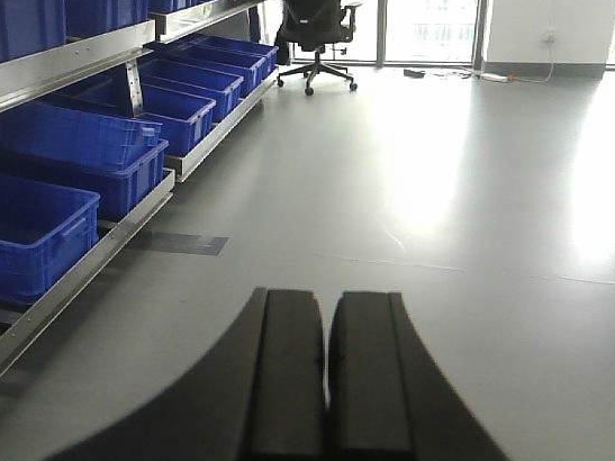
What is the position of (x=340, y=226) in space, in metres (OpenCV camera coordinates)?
(0.125, -0.015, 2.167)

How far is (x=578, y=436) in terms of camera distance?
1253 mm

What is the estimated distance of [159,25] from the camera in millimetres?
1988

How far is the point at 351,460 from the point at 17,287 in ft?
4.645

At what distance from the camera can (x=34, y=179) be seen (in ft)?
5.574

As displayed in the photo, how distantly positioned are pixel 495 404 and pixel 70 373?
3.399 feet

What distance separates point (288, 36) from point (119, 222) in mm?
2808

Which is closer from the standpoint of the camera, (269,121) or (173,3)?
(173,3)

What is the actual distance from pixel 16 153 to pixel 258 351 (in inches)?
71.62

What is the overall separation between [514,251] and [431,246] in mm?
288

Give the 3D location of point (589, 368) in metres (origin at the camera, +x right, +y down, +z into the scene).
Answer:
(0.718, 0.350, 1.452)

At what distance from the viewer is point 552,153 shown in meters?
2.898

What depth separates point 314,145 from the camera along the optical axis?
303.3 cm

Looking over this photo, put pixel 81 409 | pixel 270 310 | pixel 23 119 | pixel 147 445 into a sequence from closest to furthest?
pixel 147 445 < pixel 270 310 < pixel 81 409 < pixel 23 119

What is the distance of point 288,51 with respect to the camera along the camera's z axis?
13.883ft

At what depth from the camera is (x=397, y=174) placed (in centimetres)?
264.9

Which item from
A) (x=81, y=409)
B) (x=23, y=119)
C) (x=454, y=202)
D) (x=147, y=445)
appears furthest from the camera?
(x=454, y=202)

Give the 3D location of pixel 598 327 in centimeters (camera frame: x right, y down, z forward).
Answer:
(81.9, 27.3, 160.0)

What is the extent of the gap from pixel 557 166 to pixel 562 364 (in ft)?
4.972

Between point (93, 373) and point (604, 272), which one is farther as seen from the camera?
point (604, 272)

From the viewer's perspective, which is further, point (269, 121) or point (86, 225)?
point (269, 121)

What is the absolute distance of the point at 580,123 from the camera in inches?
132.01

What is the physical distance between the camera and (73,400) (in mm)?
1338
